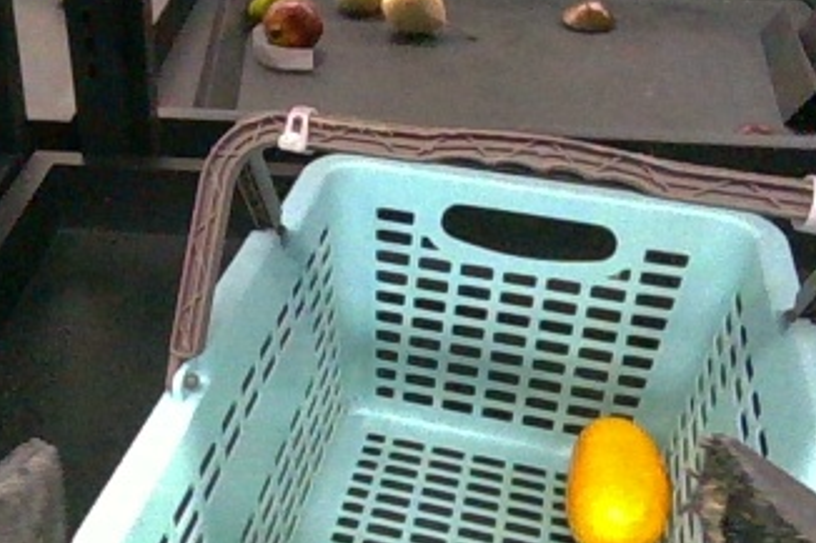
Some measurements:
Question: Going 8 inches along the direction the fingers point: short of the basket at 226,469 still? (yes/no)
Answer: yes

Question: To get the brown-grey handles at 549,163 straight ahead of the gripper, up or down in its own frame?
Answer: down

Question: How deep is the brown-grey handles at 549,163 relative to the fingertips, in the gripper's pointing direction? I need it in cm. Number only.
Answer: 29

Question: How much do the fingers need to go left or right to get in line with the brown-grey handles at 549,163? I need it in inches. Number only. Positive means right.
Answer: +4

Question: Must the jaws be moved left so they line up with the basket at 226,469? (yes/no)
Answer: yes

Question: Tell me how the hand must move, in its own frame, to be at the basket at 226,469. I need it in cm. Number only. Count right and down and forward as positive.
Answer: (-3, +26, +29)

